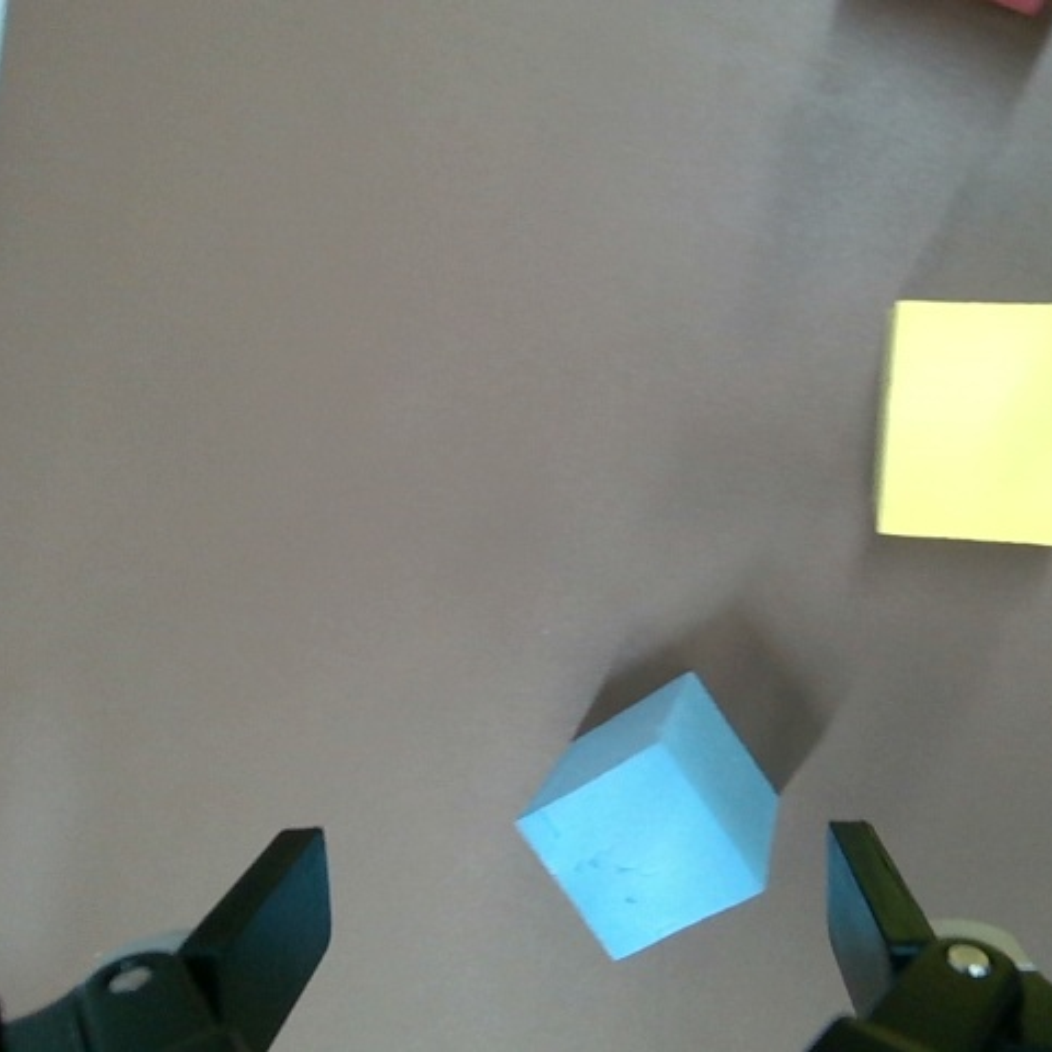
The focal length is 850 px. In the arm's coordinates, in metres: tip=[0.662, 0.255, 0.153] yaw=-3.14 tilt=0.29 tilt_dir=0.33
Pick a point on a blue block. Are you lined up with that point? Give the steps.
Blue block: pixel (652, 822)
Where the gripper would land: (715, 607)
Error right in the image ≈ -0.011 m
Error up in the image ≈ -0.058 m
Image right, in the arm's axes = (cos(yaw), sin(yaw)) = (cos(-3.14), sin(-3.14)) = (-1.000, -0.002)
Image up, in the arm's axes = (-sin(yaw), cos(yaw)) = (0.002, -1.000)
Move = error right × image right + error up × image up = -0.011 × (-1.000, -0.002) + (-0.058) × (0.002, -1.000) = (0.011, 0.058) m
New position = tip + move = (0.662, 0.255) + (0.011, 0.058) = (0.673, 0.313) m
Length of the move = √(0.011² + 0.058²) = 0.059 m
Lined up (within 0.02 m)? 0.059 ≥ 0.02, so no
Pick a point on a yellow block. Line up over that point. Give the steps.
Yellow block: pixel (1011, 395)
Where the gripper would land: (715, 607)
Error right in the image ≈ 0.086 m
Error up in the image ≈ 0.080 m
Image right, in the arm's axes = (cos(yaw), sin(yaw)) = (cos(-3.14), sin(-3.14)) = (-1.000, -0.002)
Image up, in the arm's axes = (-sin(yaw), cos(yaw)) = (0.002, -1.000)
Move = error right × image right + error up × image up = 0.086 × (-1.000, -0.002) + 0.080 × (0.002, -1.000) = (-0.086, -0.080) m
New position = tip + move = (0.662, 0.255) + (-0.086, -0.080) = (0.576, 0.175) m
Length of the move = √((-0.086)² + (-0.080)²) = 0.117 m
Already lined up (within 0.02 m)? 0.117 ≥ 0.02, so no
